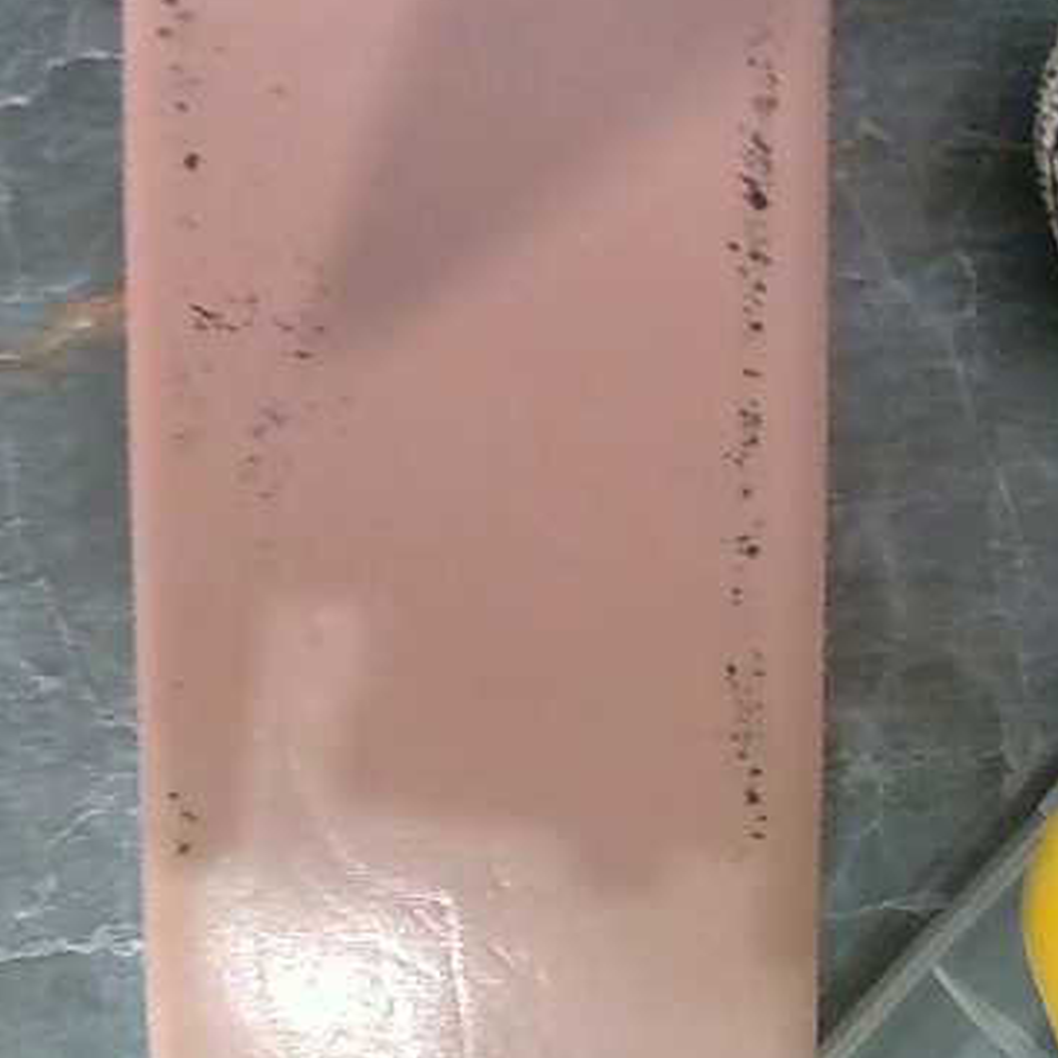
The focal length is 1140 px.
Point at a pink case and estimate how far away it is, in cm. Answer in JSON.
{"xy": [473, 324], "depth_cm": 10.6}
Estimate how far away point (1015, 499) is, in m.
0.131
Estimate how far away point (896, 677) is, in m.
0.134
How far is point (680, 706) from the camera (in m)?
0.105
